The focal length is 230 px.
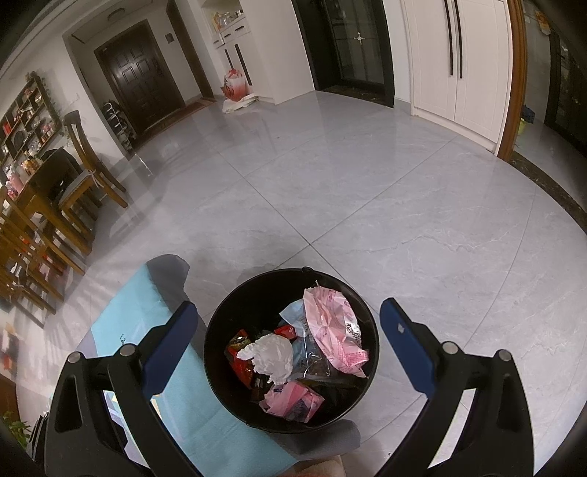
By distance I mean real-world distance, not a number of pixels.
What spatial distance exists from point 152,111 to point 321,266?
4.21m

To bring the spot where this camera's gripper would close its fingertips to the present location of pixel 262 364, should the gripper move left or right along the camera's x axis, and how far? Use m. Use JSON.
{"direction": "left", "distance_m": 0.036}

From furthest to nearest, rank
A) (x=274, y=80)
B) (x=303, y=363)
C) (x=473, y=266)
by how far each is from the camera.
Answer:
(x=274, y=80)
(x=473, y=266)
(x=303, y=363)

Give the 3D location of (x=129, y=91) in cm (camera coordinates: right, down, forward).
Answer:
(-280.3, -257.4, 251.9)

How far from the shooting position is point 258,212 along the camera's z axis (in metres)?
0.93

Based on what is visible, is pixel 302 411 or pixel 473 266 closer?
pixel 302 411

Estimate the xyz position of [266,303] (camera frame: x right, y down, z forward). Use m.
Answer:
(-0.037, 0.101, 0.342)

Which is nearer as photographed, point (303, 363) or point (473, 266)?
point (303, 363)

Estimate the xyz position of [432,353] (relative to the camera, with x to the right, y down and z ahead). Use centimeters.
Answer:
(5.2, 4.2, 6.4)

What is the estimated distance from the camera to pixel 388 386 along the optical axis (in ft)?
1.46

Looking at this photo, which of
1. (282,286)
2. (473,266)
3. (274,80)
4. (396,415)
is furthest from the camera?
(274,80)

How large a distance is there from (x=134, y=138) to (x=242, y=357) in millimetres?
4000

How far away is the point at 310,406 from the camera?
218 mm

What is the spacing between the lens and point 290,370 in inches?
9.59

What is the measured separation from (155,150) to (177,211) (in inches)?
59.31

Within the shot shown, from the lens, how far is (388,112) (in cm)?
128.0

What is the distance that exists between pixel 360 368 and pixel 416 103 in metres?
1.56

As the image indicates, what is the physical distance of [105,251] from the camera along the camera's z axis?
112.8cm

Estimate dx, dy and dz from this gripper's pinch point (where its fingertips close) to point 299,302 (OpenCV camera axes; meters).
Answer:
(0.011, 0.047, 0.163)

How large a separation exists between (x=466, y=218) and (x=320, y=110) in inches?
50.74

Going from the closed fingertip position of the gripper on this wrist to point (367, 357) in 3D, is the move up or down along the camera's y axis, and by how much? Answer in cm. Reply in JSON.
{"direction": "down", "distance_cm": 10.0}

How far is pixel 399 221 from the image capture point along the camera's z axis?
73.8 centimetres

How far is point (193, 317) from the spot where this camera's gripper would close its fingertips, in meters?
0.06

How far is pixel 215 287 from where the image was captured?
2.480 ft

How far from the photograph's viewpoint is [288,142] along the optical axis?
49.67 inches

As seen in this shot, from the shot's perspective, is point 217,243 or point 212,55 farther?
point 212,55

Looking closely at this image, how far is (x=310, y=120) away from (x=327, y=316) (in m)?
1.46
